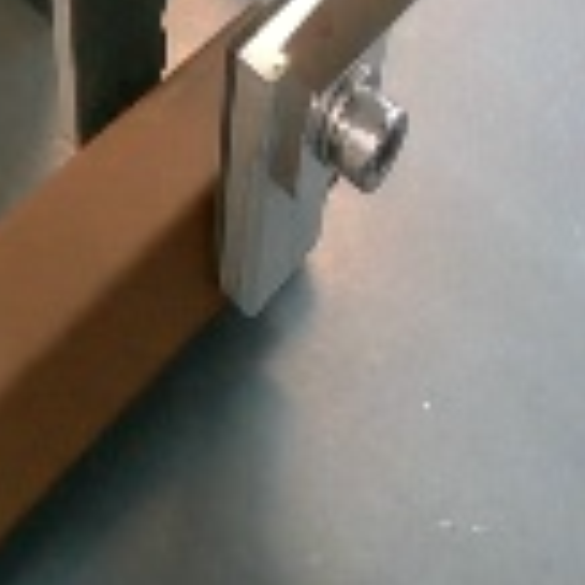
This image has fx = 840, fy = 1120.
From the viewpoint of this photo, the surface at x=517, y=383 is 16.2 cm away.
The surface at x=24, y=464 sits 13.1 cm from the camera.
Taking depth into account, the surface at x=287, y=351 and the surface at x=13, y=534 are 5.6 cm apart.
